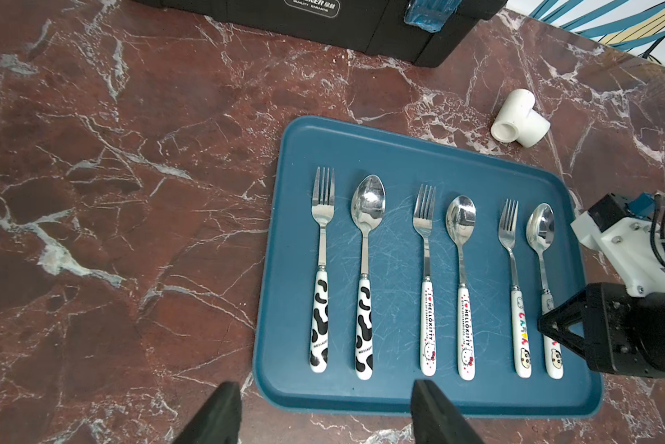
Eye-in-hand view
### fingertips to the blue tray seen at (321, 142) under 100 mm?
No.

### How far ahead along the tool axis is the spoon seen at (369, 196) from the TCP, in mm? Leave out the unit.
223

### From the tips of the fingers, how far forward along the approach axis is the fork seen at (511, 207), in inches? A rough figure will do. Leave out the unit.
11

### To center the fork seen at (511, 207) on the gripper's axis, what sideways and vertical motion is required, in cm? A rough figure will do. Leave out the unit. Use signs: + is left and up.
-23, -7

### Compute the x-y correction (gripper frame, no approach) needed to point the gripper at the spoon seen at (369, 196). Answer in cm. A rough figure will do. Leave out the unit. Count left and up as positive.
-4, -3

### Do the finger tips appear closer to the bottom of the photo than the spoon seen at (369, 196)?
Yes.

